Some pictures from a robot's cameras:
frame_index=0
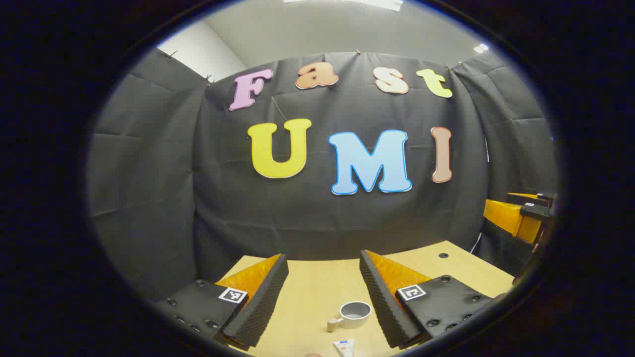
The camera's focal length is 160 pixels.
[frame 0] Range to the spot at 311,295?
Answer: ~39.8 centimetres
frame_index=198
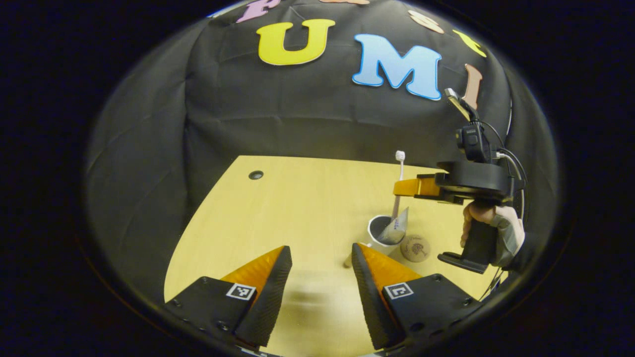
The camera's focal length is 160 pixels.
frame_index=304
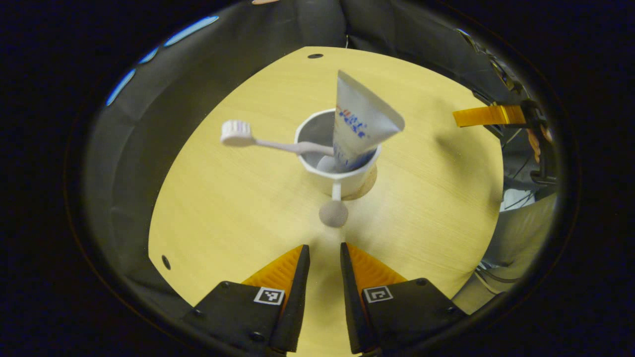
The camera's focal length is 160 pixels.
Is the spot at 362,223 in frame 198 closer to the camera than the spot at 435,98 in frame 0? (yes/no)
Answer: yes
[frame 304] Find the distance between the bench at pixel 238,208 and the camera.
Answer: ~23.4 centimetres
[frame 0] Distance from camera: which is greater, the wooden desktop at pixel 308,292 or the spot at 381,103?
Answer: the spot at 381,103
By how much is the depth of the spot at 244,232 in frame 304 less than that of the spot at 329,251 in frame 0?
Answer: 51.5 centimetres
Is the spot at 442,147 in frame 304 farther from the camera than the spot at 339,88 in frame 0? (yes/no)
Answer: no
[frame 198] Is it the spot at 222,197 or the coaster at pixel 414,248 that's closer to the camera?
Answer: the coaster at pixel 414,248
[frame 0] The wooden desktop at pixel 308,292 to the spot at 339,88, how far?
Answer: ~109.3 centimetres
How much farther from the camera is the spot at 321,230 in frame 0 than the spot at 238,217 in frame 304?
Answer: 50.9 centimetres
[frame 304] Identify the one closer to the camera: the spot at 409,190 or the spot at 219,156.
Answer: the spot at 409,190
